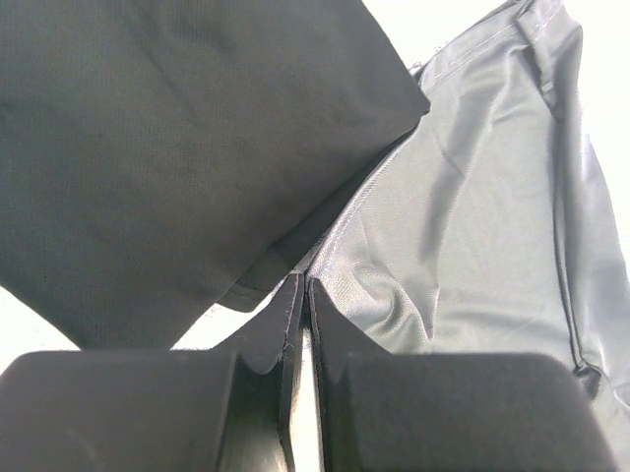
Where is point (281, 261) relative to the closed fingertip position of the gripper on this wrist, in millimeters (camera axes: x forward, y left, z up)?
(82, 14, 5)

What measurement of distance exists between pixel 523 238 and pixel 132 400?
1.203ft

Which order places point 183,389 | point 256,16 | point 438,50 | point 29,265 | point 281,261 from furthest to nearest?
point 438,50
point 281,261
point 256,16
point 29,265
point 183,389

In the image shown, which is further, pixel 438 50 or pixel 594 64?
pixel 594 64

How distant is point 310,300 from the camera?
4.59 inches

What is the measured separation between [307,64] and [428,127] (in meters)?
0.121

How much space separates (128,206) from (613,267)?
409 millimetres

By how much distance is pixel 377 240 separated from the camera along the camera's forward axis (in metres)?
0.273

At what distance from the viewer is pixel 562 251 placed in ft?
1.157

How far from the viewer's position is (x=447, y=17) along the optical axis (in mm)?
283

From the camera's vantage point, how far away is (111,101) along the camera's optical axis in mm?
170

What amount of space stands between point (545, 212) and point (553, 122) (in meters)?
0.079

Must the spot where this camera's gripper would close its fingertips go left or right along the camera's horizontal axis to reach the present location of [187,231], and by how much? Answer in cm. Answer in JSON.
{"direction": "left", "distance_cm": 5.8}

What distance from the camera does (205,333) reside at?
24.2 cm

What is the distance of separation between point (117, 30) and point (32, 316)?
15.2 centimetres

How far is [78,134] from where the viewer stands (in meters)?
0.166

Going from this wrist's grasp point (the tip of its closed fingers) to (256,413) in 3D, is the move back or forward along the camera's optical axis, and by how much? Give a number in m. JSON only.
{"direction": "back", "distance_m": 0.102}

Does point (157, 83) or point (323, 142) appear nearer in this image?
point (157, 83)

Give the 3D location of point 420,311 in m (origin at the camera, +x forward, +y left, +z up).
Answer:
(0.294, -0.087, -0.055)

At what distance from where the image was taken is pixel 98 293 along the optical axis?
174 mm

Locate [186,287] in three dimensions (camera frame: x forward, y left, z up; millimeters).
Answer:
(195, 61, -24)

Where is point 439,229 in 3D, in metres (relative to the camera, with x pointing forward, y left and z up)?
(0.295, -0.101, 0.008)

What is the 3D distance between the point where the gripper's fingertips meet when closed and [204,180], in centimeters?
8.1

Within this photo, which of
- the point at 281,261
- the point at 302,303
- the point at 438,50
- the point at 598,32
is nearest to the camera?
the point at 302,303

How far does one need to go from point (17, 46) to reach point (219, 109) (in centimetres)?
8.3

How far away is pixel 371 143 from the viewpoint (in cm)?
21.8

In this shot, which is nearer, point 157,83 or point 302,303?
point 302,303
